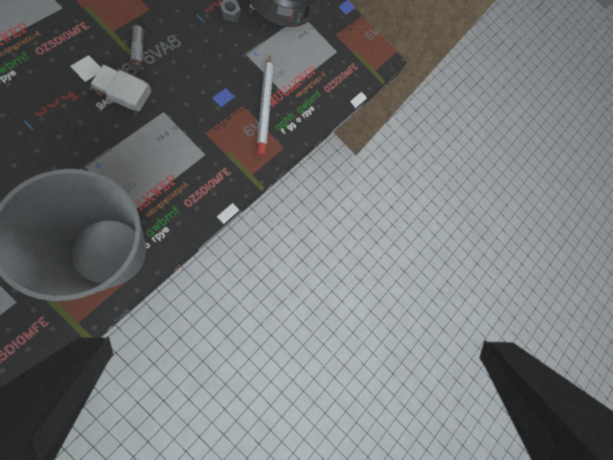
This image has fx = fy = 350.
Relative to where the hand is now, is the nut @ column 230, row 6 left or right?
Left
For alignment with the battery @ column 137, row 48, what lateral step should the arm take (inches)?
6.4 inches left
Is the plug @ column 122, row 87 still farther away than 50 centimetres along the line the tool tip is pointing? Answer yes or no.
No
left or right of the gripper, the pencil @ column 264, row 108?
Left
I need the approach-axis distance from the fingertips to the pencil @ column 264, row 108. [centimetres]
30.9 centimetres
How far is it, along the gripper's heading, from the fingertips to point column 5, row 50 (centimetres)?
29.2 centimetres
